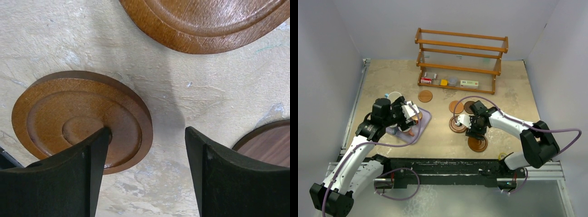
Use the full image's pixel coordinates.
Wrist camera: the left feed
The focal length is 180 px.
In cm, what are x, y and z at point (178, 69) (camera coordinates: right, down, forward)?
(2.1, -2.9, 12.2)

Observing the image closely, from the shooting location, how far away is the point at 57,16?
0.10 metres

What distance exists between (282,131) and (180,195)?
14.5 cm

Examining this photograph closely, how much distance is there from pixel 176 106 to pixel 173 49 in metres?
0.05

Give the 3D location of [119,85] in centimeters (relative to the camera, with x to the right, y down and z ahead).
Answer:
(-2.0, -1.7, 12.3)

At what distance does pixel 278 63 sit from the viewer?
123 millimetres

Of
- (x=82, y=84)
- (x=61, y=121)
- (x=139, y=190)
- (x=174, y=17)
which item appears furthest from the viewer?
(x=139, y=190)

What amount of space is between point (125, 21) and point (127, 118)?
6.7 centimetres

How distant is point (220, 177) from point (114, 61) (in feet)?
0.30

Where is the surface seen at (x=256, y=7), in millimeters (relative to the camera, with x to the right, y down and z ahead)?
(57, -54, 92)

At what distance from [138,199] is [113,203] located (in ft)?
0.12

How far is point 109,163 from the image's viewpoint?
172mm

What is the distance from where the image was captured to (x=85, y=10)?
3.85 inches

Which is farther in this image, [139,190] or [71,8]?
[139,190]

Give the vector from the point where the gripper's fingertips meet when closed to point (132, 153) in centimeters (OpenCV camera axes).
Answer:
(-1.3, 2.2, 1.2)

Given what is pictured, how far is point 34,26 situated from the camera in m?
0.10

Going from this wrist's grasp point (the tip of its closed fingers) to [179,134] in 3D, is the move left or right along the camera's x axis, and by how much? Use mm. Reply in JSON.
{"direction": "right", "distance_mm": 30}

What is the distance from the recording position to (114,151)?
0.16 m

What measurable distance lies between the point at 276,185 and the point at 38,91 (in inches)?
5.16

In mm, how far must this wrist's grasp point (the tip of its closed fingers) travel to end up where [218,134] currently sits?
69

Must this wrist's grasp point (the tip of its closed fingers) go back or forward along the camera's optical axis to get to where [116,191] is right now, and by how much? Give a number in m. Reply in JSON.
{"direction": "forward", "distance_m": 0.074}

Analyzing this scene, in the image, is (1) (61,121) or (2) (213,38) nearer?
(2) (213,38)

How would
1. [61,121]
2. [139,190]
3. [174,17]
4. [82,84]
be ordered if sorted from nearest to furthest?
[174,17]
[82,84]
[61,121]
[139,190]

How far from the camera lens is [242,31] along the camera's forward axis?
0.322 feet

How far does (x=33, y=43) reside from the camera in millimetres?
107

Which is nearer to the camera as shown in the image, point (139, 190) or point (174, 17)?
point (174, 17)

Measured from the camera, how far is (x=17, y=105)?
12.2 cm
